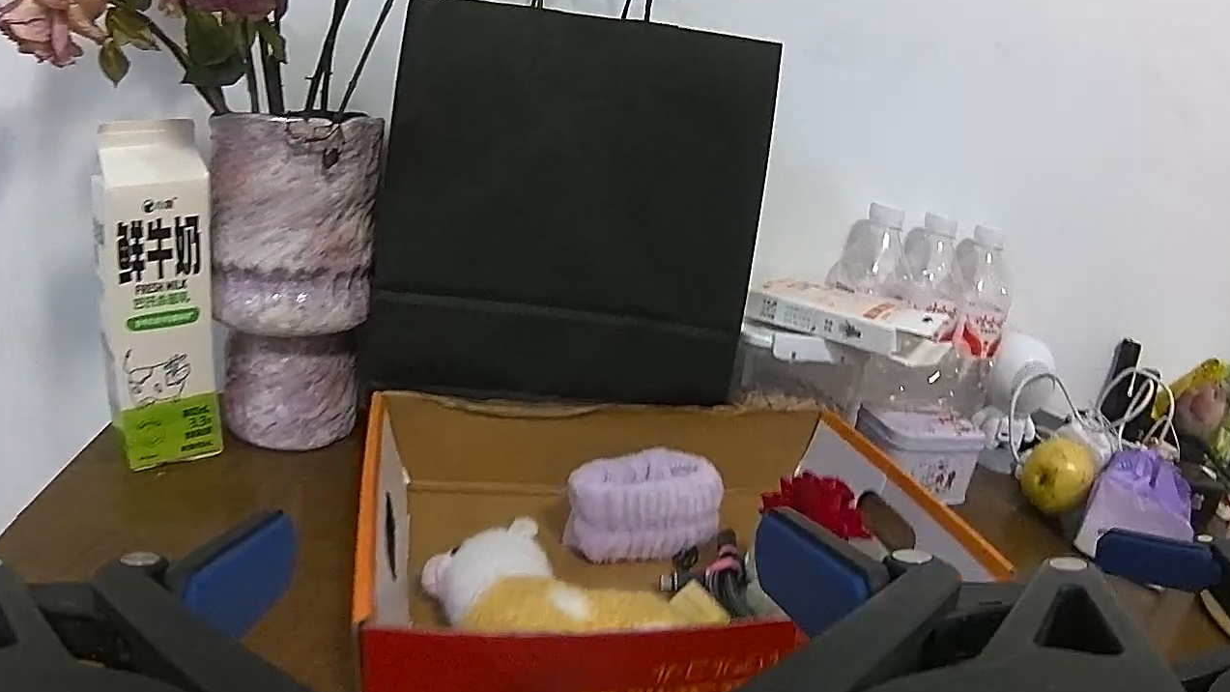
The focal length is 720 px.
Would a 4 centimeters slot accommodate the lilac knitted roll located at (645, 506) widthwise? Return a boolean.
False
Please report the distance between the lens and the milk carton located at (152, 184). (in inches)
Estimated at 16 inches.
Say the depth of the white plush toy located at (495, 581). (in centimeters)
Looks like 30 centimeters.
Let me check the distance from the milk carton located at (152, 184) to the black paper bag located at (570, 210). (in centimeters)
About 27 centimeters, straight-line.
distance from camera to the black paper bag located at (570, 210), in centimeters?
46 centimeters, roughly.
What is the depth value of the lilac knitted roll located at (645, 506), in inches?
I'd say 16 inches.
